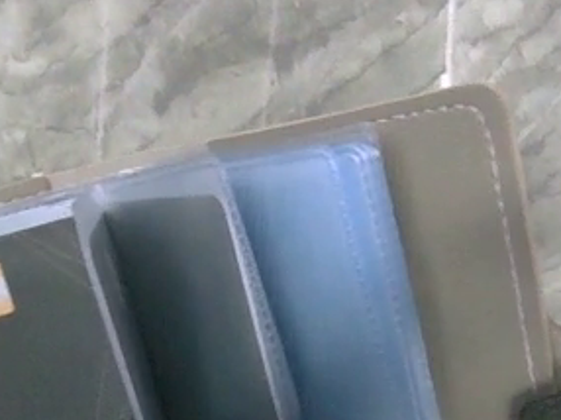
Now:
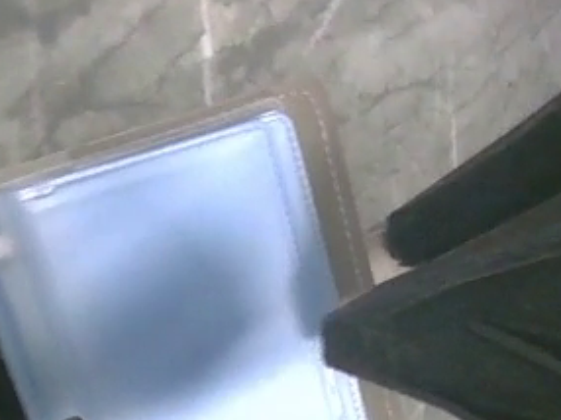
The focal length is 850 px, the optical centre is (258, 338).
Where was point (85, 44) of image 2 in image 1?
[319, 75]
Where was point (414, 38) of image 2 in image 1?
out of view
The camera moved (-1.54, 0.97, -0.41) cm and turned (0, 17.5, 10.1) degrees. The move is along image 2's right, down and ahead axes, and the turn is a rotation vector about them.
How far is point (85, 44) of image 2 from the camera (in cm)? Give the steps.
Match in image 1: (319, 75)
Lens distortion: small
Without the rotation = (319, 75) rotated by (0, -17.5, -10.1) degrees = (7, 83)
Shift in x = 7 - 85 = -78 px
Pixels from centre = 7 - 258 = -251 px
Depth = (focal length * move right - pixels from centre * move ahead) / shift = (850 * (-1.54) - (-251) * (-0.41)) / (-78) = (-1309 - 102.91) / (-78) = -1411.91 / (-78) = 18.1 cm
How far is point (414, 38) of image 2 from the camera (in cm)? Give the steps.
Match in image 1: out of view, so can't triangulate
Depth: about 22.7 cm
